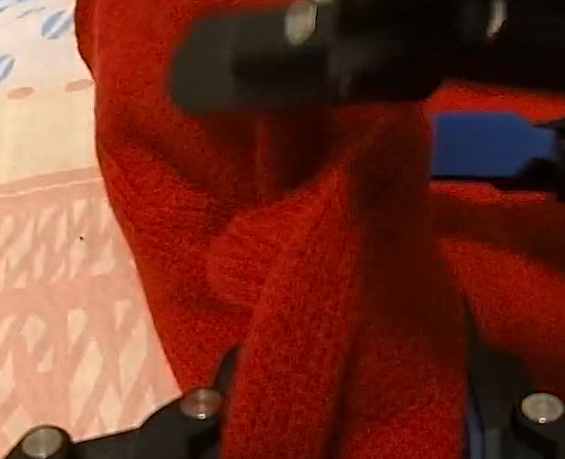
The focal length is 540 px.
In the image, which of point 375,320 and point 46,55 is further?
point 46,55

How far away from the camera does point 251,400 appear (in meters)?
0.079

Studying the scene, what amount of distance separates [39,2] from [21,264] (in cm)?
24.7

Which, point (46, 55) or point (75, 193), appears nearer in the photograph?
point (75, 193)

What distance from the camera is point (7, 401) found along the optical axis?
132 millimetres

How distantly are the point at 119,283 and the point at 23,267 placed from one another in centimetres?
3.8

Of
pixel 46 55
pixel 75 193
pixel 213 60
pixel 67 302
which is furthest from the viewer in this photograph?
pixel 46 55

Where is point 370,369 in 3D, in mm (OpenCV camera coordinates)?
(14, 23, 86)

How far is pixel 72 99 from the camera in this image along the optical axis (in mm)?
232

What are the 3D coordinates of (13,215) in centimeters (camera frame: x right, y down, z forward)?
(-10.1, -0.2, 18.2)

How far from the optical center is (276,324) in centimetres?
8.6

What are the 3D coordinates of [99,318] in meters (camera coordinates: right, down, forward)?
(-0.054, 0.027, 0.151)

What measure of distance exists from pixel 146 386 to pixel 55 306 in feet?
0.140

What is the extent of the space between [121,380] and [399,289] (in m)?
0.084

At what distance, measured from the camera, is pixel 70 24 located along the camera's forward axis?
0.940 ft

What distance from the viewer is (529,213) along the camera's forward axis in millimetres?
151

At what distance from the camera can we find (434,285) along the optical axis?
3.75 inches

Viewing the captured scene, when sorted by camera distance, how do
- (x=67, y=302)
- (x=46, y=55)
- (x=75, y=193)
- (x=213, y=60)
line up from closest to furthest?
(x=213, y=60)
(x=67, y=302)
(x=75, y=193)
(x=46, y=55)

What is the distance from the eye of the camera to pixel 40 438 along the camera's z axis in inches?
3.01

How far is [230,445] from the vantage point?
76mm
